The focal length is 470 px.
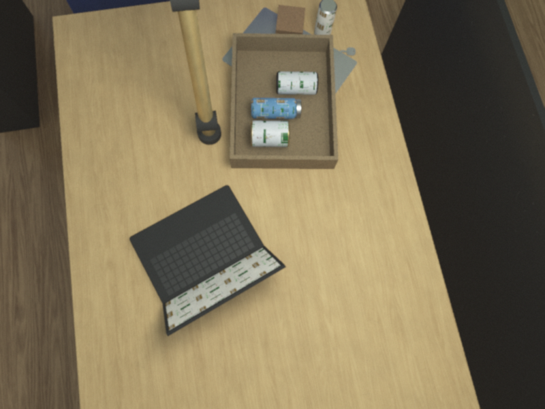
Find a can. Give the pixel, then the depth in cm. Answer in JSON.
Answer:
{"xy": [297, 82], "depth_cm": 137.3}

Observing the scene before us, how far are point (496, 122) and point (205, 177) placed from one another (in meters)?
0.830

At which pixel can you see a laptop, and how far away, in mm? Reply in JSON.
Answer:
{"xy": [203, 257], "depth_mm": 1278}

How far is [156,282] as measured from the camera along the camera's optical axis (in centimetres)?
125.7

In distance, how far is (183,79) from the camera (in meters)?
1.437

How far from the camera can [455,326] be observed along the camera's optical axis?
1.264 meters

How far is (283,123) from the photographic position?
1327 mm

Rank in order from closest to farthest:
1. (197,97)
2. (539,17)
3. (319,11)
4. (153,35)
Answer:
1. (197,97)
2. (319,11)
3. (153,35)
4. (539,17)

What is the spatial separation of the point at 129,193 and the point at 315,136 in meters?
0.564

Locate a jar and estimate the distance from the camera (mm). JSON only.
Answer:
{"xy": [276, 108], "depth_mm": 1354}

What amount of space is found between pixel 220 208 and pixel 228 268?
6.82 inches

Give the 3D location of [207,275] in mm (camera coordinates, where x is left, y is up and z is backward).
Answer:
(175, -190, -1267)

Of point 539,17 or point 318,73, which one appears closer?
point 318,73

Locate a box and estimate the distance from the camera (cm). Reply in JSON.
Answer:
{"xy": [290, 20], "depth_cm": 147.2}

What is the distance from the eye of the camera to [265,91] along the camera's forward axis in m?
1.430

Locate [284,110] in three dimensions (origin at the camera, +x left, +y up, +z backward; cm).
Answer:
(-3.4, 27.2, -135.6)

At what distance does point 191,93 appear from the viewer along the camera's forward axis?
4.675ft

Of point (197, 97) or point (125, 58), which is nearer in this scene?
point (197, 97)

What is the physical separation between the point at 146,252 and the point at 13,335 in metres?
1.057

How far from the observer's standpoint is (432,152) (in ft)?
5.680

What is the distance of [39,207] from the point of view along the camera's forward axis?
81.93 inches
